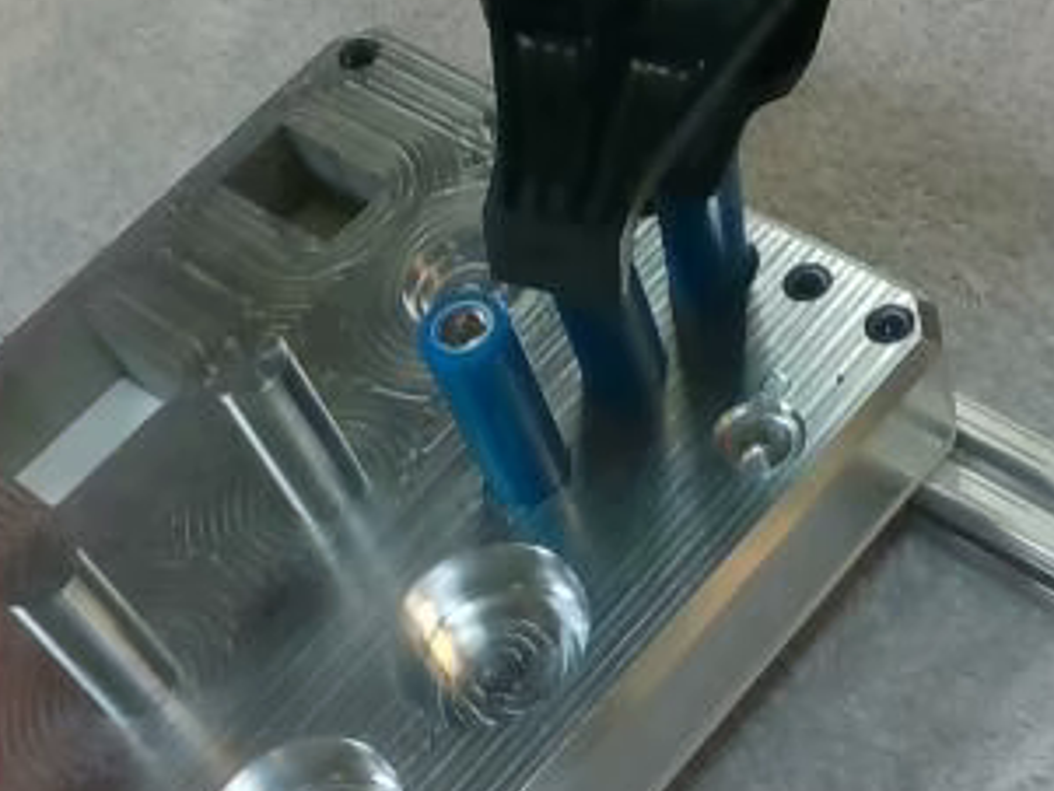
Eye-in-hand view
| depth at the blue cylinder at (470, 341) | 39 cm |
